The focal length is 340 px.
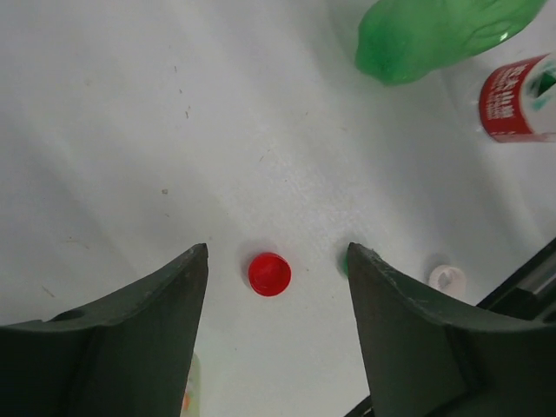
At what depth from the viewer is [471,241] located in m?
0.311

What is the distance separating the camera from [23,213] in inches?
8.79

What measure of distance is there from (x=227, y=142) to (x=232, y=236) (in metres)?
0.070

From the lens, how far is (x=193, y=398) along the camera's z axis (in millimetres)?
265

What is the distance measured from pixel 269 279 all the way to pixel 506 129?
212mm

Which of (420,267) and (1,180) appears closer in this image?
(1,180)

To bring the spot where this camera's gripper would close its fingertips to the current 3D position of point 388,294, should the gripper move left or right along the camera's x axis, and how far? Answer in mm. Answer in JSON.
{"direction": "right", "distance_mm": 32}

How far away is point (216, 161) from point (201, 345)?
5.61 inches

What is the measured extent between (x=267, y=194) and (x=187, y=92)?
0.093 meters

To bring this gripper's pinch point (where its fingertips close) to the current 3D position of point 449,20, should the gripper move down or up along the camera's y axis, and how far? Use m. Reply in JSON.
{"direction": "up", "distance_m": 0.115}

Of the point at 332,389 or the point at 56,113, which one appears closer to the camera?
the point at 56,113

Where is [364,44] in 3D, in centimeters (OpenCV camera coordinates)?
(6.0, -12.0, 24.3)

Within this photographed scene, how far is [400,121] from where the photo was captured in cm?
28.0

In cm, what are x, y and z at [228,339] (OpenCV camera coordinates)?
(-4.2, 10.1, 26.8)

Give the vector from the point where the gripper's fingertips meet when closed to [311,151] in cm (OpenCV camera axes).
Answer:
(2.6, -6.4, 11.6)

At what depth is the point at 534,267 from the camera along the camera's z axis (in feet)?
1.129

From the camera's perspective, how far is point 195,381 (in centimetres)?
26.3

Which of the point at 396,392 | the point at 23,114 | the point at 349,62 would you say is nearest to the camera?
the point at 396,392

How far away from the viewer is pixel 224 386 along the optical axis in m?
0.271

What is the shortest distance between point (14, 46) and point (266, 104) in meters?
0.163

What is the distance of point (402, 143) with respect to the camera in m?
0.283

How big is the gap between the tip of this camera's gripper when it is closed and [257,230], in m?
0.115

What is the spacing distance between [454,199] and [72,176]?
1.003 feet

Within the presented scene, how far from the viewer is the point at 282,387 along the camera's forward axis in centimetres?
28.4

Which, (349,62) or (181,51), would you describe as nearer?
(181,51)

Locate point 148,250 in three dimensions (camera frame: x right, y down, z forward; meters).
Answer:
(-0.096, 0.029, 0.246)

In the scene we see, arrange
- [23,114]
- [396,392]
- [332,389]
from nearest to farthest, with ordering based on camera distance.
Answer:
[396,392], [23,114], [332,389]
